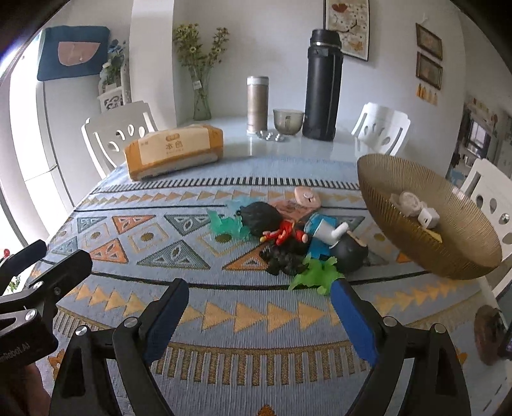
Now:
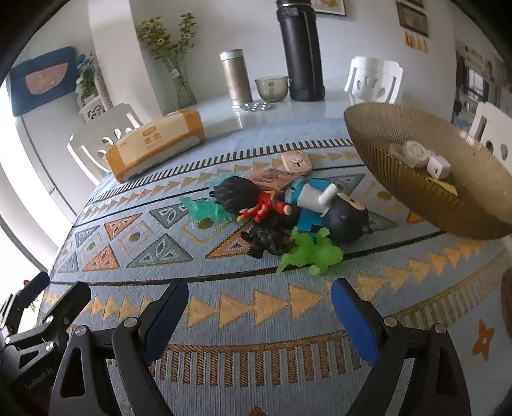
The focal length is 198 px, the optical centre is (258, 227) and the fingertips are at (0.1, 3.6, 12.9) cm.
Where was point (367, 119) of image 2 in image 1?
[375, 169]
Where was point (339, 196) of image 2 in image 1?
[347, 232]
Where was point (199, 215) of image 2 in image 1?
[220, 229]
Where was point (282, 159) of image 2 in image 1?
[294, 192]
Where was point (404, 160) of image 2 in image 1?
[400, 209]
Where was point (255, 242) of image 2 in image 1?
[273, 261]
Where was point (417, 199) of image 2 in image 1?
[408, 242]
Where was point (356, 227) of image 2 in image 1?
[358, 259]
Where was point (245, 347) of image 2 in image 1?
[258, 351]
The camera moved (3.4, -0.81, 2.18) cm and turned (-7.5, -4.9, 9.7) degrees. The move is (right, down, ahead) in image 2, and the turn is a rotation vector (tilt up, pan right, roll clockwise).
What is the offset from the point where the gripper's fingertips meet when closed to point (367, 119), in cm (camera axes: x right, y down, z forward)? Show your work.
Same point in image 1: (375, 169)
Lens distortion: too large to triangulate
Depth by eye ≈ 21.6 cm
Right of the camera ≈ 15.4 cm
Down from the camera ≈ -15.1 cm
Offset = (right, down, depth) − fingertips = (15.4, -15.1, 21.6) − (0.1, 3.6, 12.9) = (15.3, -18.7, 8.7) cm
Between the fingers? no
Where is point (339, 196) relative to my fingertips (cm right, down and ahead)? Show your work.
Same point in image 1: (347, 232)
Lens distortion: too large to triangulate
Depth by eye ≈ 14.0 cm
Right of the camera ≈ 6.2 cm
Down from the camera ≈ -2.4 cm
Offset = (right, down, depth) − fingertips = (6.2, -2.4, 14.0) − (0.1, 3.6, 12.9) = (6.1, -6.0, 1.1) cm
Between the fingers? no
